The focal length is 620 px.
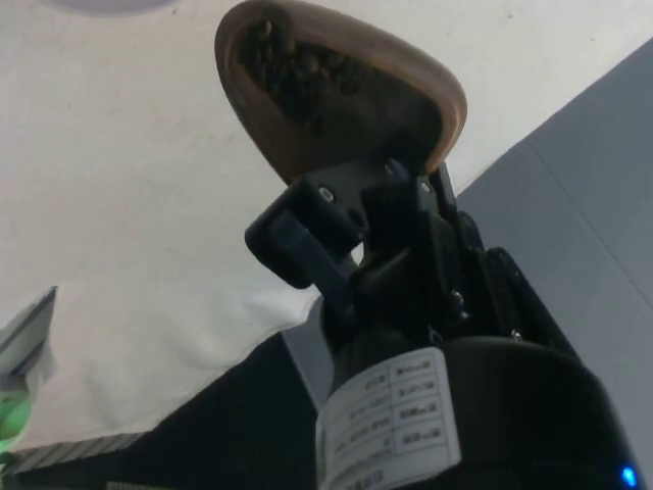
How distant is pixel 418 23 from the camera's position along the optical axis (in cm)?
47.9

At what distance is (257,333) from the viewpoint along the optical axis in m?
0.925

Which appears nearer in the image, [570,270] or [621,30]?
[621,30]

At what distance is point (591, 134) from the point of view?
1225 millimetres

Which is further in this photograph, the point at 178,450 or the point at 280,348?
the point at 280,348

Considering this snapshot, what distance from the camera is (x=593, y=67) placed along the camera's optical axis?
67.6 cm

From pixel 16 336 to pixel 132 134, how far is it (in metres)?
0.288

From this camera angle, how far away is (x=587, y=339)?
49.06 inches

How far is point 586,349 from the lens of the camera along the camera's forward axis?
4.095ft

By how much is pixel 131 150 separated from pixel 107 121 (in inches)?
1.46

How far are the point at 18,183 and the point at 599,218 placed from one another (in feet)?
3.567

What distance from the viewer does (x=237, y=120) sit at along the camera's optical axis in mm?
477

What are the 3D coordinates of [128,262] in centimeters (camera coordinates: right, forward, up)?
(-18.7, 58.3, -0.6)

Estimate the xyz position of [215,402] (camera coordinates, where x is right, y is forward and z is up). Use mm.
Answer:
(-268, 1485, -350)

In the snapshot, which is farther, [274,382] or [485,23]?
[274,382]

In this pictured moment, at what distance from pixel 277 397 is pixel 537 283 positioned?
27.63 inches

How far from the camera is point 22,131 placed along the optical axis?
0.391 m

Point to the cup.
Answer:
[337,97]
